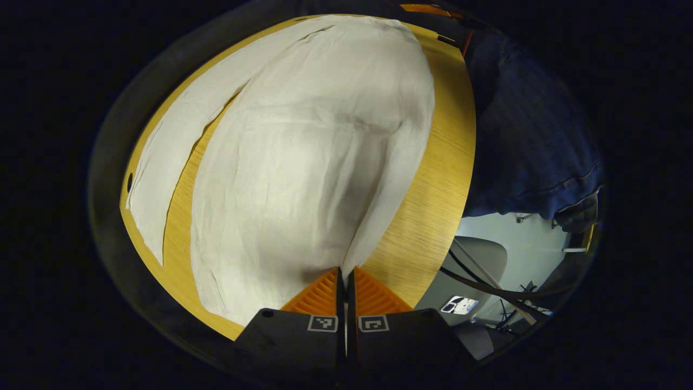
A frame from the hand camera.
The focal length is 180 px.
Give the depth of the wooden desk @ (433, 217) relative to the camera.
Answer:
144 millimeters
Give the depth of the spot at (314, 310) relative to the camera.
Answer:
79 millimeters
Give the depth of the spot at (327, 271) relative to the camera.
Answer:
139 millimeters
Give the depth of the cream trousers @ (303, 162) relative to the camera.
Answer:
146 millimeters
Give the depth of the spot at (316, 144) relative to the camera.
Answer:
148 millimeters
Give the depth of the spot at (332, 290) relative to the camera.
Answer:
103 millimeters
